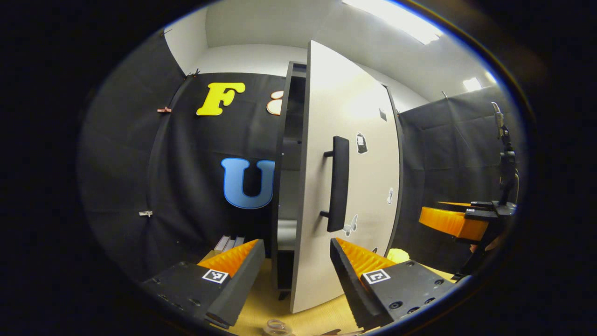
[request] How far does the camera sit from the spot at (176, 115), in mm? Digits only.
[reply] 685
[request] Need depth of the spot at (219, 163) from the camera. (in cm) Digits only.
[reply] 74.6
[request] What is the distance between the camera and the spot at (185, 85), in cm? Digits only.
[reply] 71.3
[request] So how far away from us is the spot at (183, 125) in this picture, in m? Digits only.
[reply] 0.701
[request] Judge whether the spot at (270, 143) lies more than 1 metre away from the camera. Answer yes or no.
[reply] no
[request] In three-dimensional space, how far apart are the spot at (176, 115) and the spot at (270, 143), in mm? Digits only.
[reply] 709
